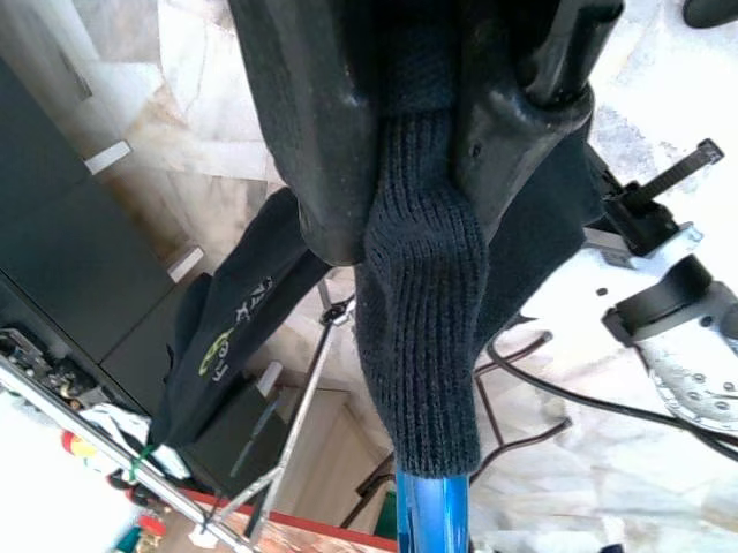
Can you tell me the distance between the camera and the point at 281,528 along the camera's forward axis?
3.221 ft

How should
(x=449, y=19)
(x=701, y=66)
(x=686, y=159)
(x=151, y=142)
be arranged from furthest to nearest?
(x=151, y=142), (x=701, y=66), (x=686, y=159), (x=449, y=19)

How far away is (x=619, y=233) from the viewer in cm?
26.3

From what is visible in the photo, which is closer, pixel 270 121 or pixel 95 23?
pixel 270 121

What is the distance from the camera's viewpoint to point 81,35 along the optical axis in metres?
1.159

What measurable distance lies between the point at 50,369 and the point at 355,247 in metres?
1.437

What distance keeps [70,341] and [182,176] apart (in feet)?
1.800

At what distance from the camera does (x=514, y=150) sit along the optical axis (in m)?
0.063

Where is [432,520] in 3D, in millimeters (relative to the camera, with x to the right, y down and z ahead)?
(12, 45, 87)

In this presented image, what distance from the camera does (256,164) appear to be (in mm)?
1227

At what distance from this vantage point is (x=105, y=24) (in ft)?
3.657

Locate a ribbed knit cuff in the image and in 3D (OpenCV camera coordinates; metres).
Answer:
[421, 334], at (0.007, 0.007, 0.065)

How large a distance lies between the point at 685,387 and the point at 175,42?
47.55 inches

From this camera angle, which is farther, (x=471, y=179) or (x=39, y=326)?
(x=39, y=326)

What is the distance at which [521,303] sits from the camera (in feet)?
0.463

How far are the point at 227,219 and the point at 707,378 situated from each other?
4.349ft

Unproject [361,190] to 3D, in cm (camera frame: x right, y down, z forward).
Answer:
(-0.1, -1.4, 6.8)

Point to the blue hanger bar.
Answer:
(429, 512)

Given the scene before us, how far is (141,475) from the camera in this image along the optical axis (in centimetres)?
74.4
